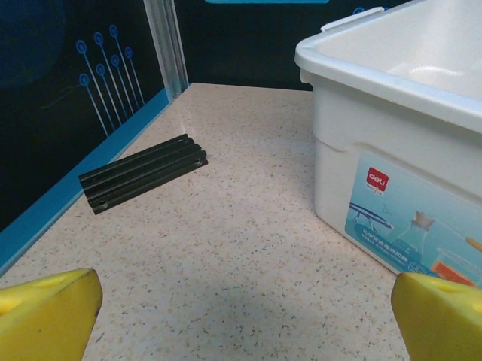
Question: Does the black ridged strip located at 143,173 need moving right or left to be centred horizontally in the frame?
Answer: Right

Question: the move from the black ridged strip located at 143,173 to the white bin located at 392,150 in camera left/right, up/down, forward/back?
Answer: Right 21.6 cm; up 1.0 cm; back 18.1 cm

